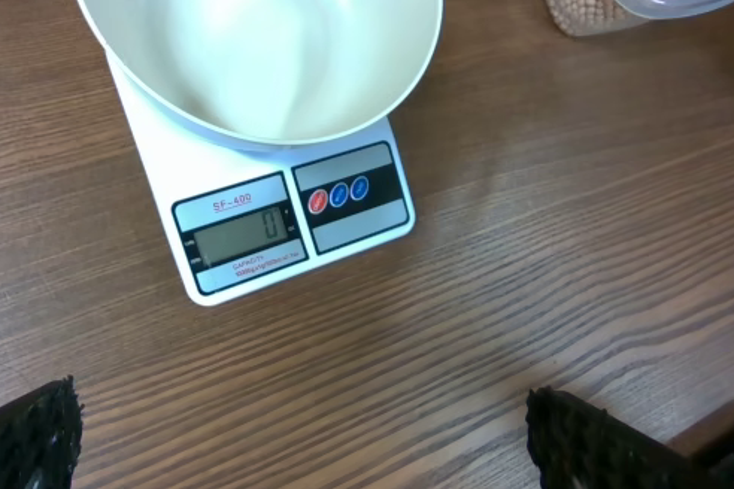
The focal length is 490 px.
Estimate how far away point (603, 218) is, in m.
0.380
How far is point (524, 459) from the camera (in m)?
0.338
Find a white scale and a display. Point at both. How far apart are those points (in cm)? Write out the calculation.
White scale: pixel (270, 213), depth ≈ 28.6 cm
Display: pixel (246, 233), depth ≈ 28.2 cm
Gap across the image ≈ 1.8 cm
Depth gap = 28.6 − 28.2 = 0.4 cm
Straight-line distance = √(gap across the image² + depth gap²) = √(1.8² + 0.4²) = 1.8 cm
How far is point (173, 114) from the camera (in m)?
0.198
